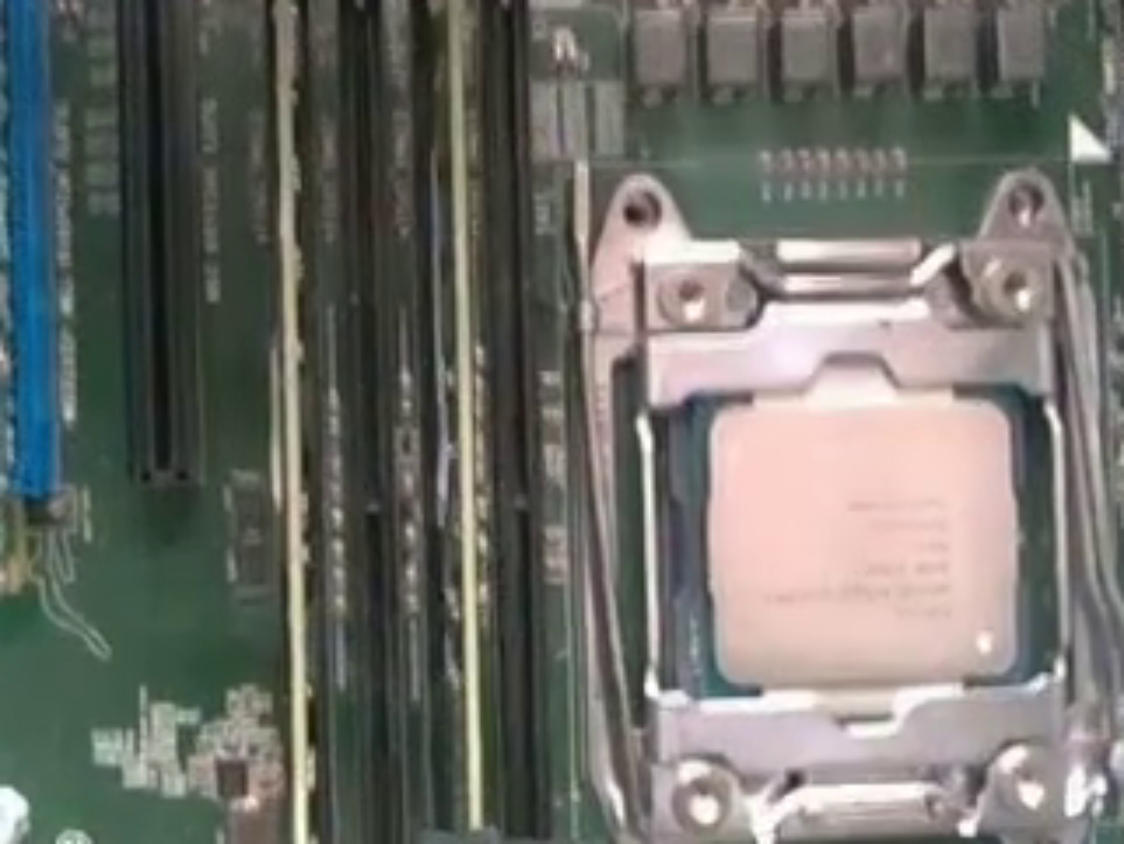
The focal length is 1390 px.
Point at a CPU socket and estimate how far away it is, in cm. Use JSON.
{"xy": [859, 635], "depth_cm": 19.2}
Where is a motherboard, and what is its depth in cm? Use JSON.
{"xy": [267, 204], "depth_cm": 19.6}
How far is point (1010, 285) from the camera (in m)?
0.195
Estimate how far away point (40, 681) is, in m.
0.195
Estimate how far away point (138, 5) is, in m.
0.188
